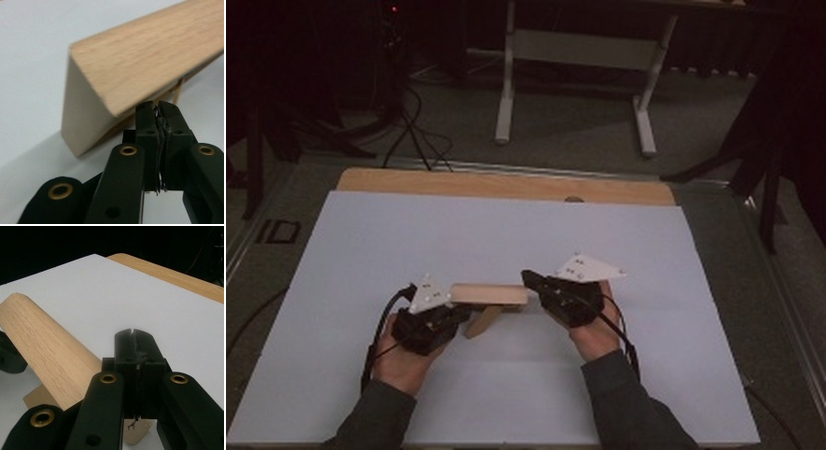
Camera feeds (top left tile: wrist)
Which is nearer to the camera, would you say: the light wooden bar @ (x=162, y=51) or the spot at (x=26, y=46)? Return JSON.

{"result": "light wooden bar @ (x=162, y=51)"}

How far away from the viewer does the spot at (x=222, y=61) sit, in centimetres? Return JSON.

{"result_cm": 24.8}

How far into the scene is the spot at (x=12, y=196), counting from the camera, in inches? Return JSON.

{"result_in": 6.1}

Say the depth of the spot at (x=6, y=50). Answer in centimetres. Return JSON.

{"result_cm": 25.2}

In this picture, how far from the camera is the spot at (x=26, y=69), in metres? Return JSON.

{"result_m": 0.233}

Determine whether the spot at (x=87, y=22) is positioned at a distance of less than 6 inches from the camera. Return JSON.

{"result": false}

